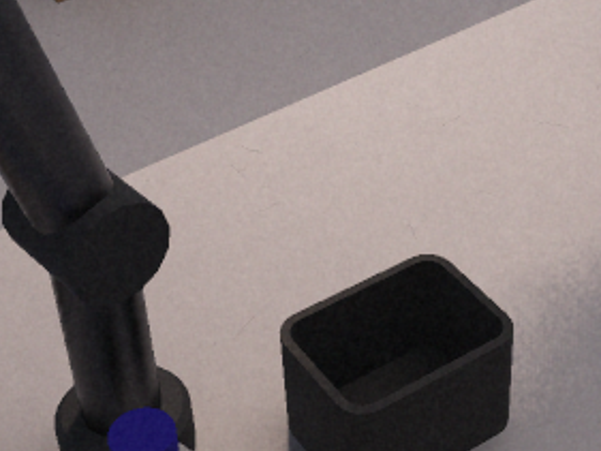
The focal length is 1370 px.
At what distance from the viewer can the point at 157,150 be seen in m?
2.382

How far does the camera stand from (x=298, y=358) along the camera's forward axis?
716 mm

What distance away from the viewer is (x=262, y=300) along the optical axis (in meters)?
0.853

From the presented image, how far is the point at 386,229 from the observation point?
35.26 inches

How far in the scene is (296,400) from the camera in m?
0.742

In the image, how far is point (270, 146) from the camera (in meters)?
0.970

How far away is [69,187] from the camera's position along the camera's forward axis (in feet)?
2.022
